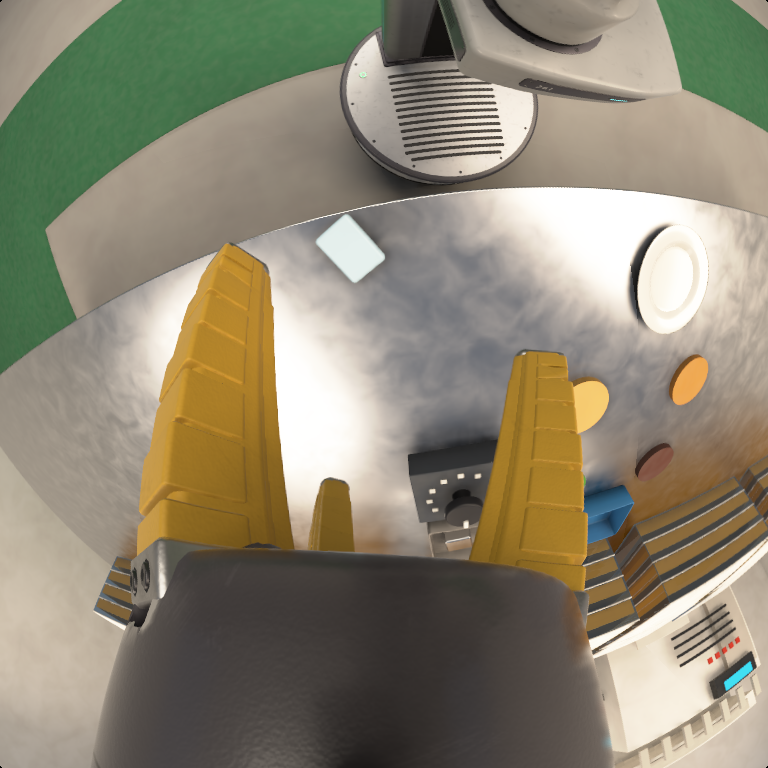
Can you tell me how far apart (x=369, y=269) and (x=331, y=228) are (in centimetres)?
6.5

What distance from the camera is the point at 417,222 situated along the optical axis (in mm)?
339

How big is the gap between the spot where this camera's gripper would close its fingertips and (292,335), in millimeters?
311

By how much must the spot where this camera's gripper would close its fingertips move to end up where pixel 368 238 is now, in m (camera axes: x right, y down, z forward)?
(-0.012, -0.163, 0.204)

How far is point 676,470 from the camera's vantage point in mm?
605

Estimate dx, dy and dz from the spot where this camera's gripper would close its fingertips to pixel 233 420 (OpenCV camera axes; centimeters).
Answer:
(-2.3, 0.6, -8.0)

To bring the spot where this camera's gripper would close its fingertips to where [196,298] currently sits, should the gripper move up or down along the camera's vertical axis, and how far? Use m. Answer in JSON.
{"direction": "up", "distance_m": 0.024}

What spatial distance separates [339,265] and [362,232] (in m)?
0.05

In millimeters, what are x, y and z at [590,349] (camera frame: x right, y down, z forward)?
(312, -52, 423)

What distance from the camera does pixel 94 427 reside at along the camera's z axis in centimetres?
52.3

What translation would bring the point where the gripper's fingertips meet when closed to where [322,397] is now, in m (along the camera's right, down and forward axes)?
(-0.085, 0.019, 0.336)

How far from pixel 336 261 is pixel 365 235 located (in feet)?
0.15

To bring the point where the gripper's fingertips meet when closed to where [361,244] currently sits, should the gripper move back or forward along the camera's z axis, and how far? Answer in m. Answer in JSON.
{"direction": "forward", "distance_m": 0.205}

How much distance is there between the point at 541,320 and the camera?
402mm

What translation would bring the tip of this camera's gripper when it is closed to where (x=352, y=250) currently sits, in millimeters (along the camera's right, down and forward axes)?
(-30, -151, 209)

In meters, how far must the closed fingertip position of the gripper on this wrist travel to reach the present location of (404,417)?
0.36

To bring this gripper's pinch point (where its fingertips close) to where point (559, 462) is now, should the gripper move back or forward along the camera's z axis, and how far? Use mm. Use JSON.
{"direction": "back", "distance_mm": 63}

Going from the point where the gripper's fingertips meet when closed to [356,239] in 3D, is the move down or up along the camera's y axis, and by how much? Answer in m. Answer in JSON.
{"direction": "up", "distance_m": 0.162}

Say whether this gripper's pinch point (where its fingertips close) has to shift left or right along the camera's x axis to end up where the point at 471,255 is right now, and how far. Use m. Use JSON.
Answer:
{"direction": "right", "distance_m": 0.109}

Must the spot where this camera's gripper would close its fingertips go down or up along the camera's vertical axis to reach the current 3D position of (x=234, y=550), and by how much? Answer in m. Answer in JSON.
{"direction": "down", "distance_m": 0.018}
